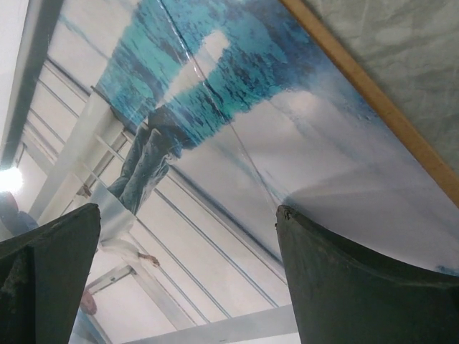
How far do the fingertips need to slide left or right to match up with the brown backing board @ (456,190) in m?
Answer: 0.097 to the right
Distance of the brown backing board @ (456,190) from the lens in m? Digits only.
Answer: 0.109
